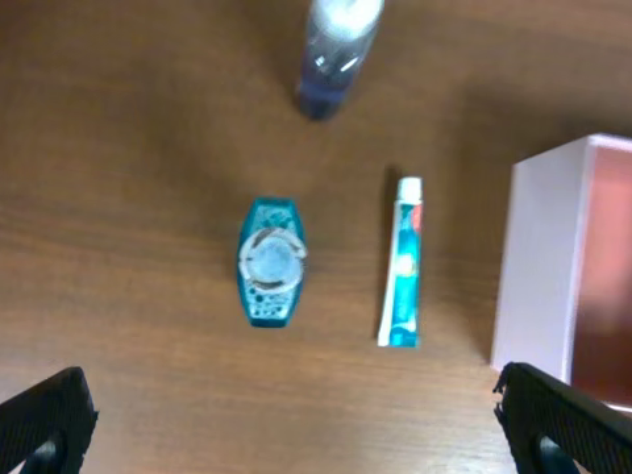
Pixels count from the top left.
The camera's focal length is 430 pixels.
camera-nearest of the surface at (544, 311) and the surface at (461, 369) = the surface at (544, 311)
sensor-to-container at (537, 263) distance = 34.6 cm
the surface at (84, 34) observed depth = 35.7 cm
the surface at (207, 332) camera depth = 35.3 cm
